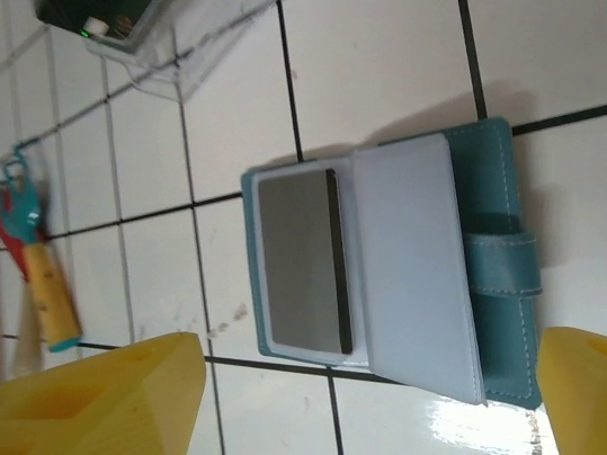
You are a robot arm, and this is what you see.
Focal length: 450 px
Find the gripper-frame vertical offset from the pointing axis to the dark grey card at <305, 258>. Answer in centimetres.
5.4 cm down.
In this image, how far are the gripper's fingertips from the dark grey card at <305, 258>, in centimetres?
Approximately 12.6 cm.
